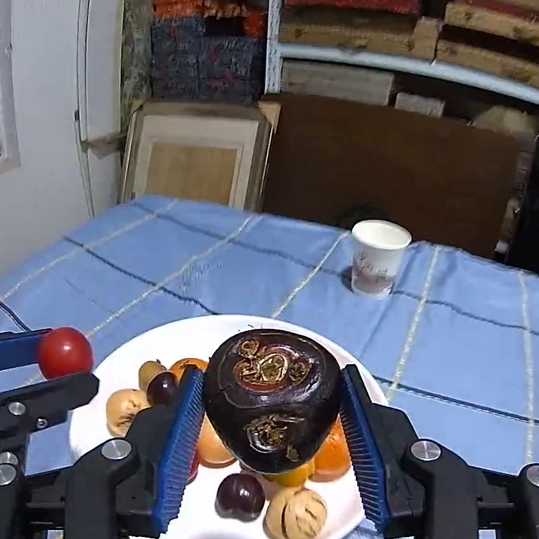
> In a frame centered on the red cherry tomato seen at (x=65, y=352) with image x pointing right, is the x coordinate of the paper cup negative or positive?
positive
> If the red cherry tomato seen at (x=65, y=352) slid into the paper cup, which way would the paper cup get knocked from the camera's view, left or right?
right
> Would the dark purple fruit seen at (x=239, y=494) lead if the paper cup and the dark purple fruit seen at (x=239, y=494) got reeled in toward the camera together?
yes
> If the two objects were slid sideways until they lined up along the camera's line of sight, which would be blocked from view, the dark purple fruit seen at (x=239, y=494) or the paper cup?
the paper cup
